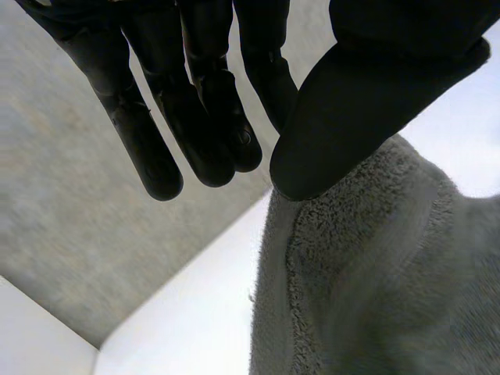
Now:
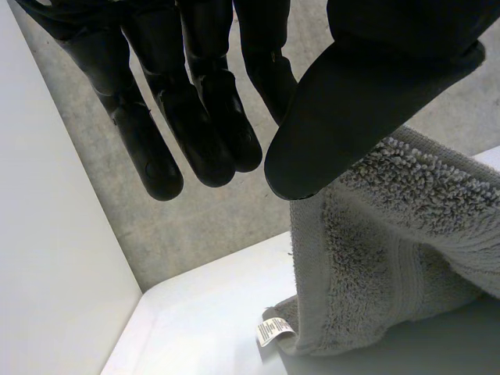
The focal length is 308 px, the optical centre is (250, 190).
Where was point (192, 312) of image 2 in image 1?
[147, 359]
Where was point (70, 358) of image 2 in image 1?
out of view
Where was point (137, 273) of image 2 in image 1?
[85, 333]
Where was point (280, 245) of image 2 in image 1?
[214, 256]
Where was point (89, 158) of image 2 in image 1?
out of view
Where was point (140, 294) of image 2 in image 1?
[95, 352]
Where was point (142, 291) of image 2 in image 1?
[97, 348]
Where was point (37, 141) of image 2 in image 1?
out of view
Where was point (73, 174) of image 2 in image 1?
out of view
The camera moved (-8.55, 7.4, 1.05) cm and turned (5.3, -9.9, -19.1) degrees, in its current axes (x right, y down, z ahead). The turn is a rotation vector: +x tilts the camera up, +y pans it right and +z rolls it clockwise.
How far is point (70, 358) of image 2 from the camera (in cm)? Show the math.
In image 1: out of view, so can't triangulate
Estimated depth ≈ 40.8 cm
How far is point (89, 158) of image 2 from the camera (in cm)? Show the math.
In image 1: out of view, so can't triangulate
Estimated depth ≈ 67.3 cm
